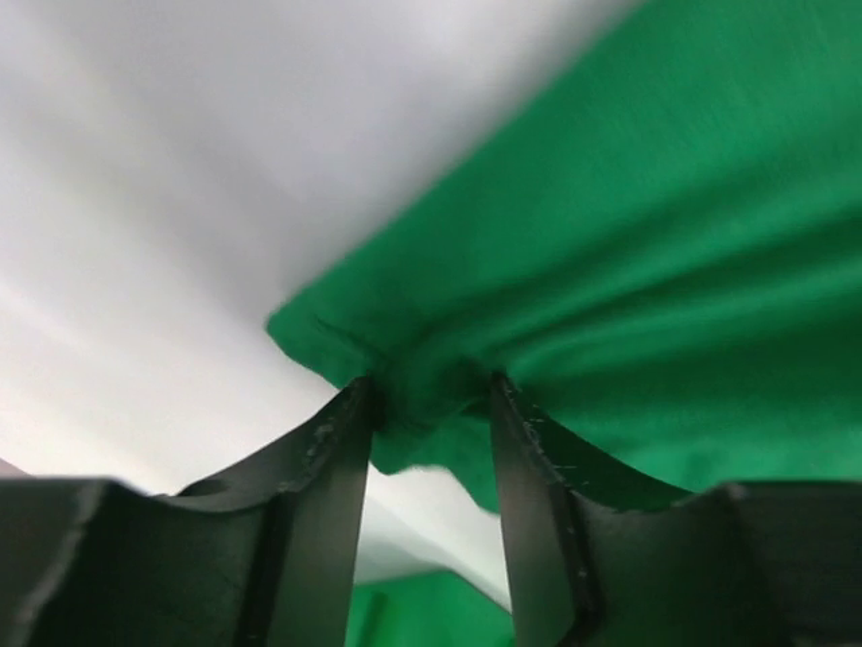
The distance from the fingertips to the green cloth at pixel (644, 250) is 69 mm.
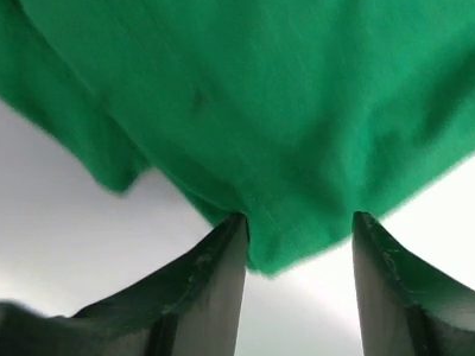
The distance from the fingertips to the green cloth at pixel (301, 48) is 58 mm.
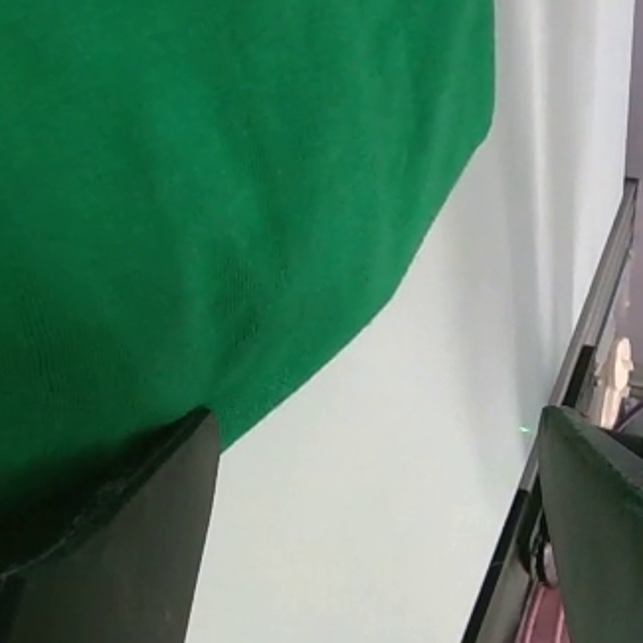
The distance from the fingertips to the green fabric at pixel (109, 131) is 69 mm.
